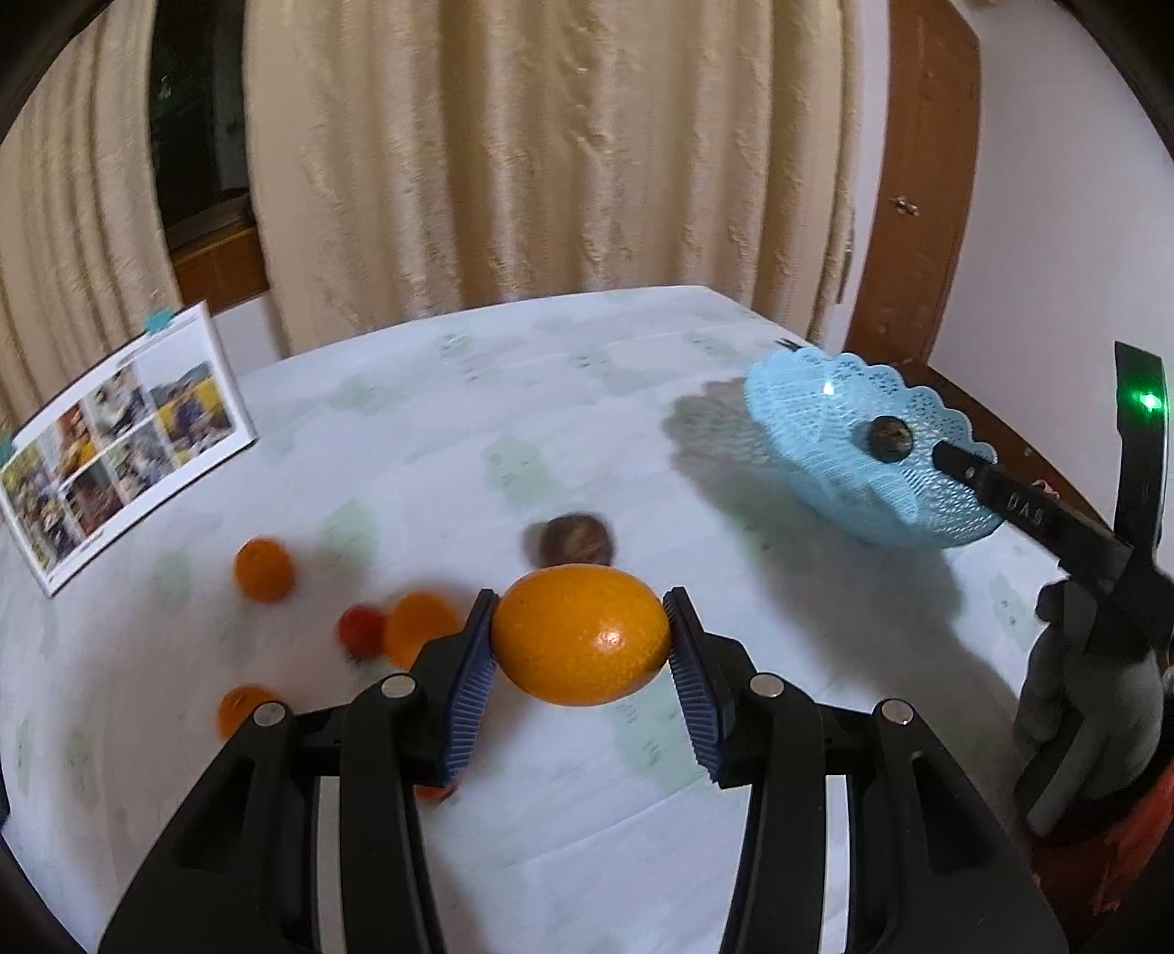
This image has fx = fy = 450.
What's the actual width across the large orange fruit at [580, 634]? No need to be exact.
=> 4 cm
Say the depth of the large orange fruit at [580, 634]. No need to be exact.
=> 10 cm
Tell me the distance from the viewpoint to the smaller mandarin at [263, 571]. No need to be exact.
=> 20 cm
